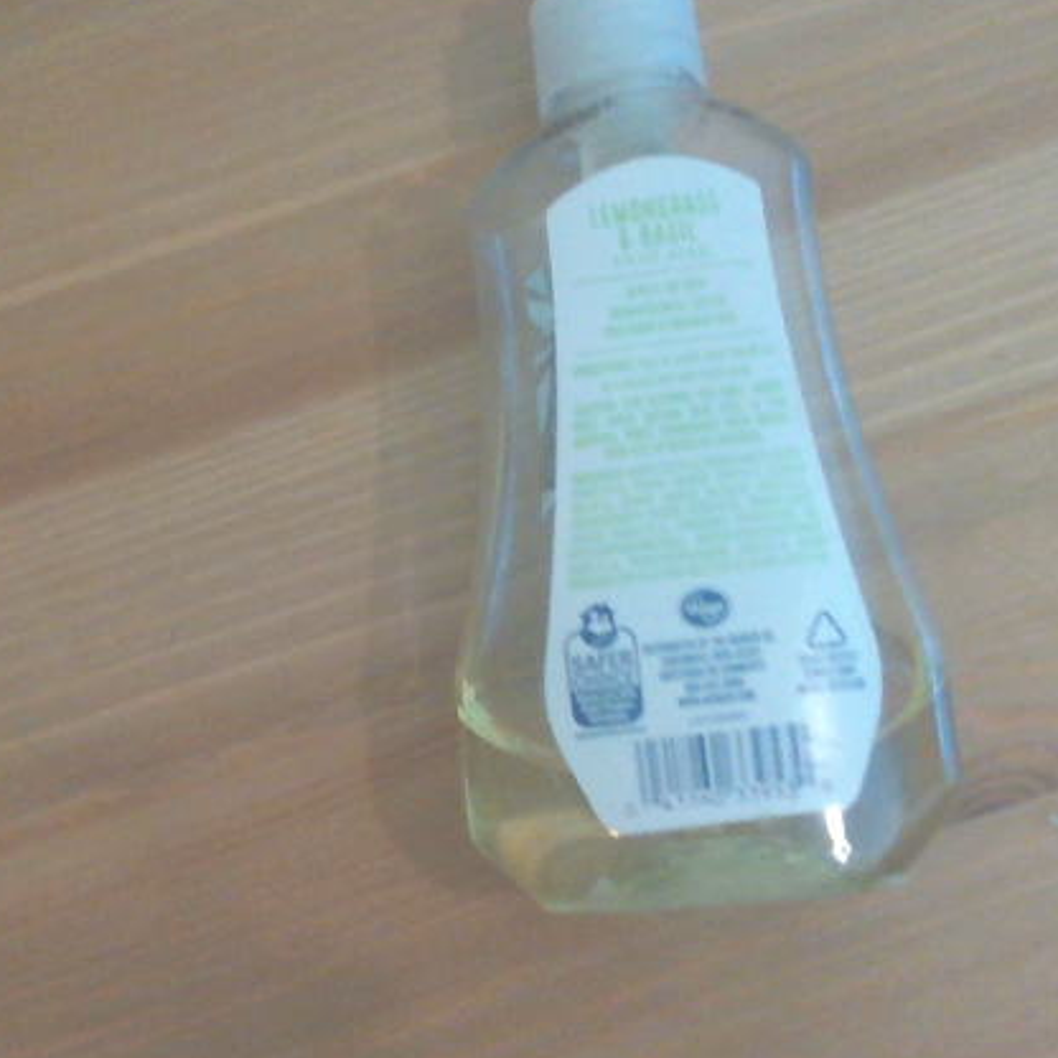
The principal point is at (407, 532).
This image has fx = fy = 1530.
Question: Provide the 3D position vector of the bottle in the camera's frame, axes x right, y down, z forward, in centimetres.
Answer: [4.3, 2.7, 22.2]

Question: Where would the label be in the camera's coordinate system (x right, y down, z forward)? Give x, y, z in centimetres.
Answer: [4.4, 1.7, 22.3]

